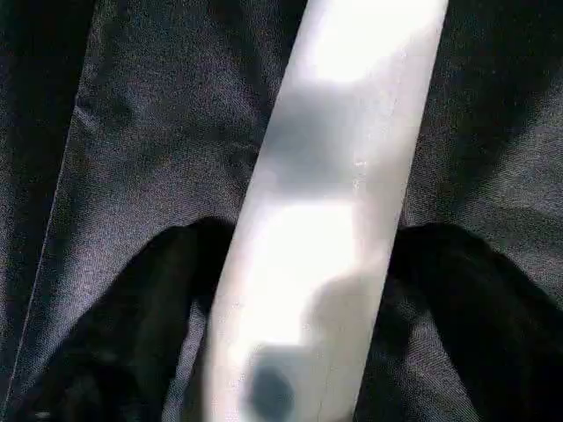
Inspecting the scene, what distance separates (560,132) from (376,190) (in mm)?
63

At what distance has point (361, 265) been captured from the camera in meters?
0.070

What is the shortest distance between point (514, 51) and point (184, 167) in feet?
0.321

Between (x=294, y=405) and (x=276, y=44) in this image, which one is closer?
(x=294, y=405)

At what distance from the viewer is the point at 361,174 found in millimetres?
71

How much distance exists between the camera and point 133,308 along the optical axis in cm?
6.5

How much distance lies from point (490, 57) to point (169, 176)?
97 mm

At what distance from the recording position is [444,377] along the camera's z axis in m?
0.100

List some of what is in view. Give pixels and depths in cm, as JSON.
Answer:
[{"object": "leg", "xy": [326, 220], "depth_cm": 6.9}]

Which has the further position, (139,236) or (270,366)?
(139,236)

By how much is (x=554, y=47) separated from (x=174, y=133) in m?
0.108

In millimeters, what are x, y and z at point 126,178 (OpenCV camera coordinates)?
(-46, -11, 104)

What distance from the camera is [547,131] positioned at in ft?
0.308

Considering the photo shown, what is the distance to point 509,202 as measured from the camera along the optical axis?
0.095m

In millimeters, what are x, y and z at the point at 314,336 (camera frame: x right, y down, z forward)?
(7, 24, 67)

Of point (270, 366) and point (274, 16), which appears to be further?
point (274, 16)

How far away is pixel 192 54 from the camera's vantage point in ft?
0.325

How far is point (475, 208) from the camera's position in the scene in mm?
96
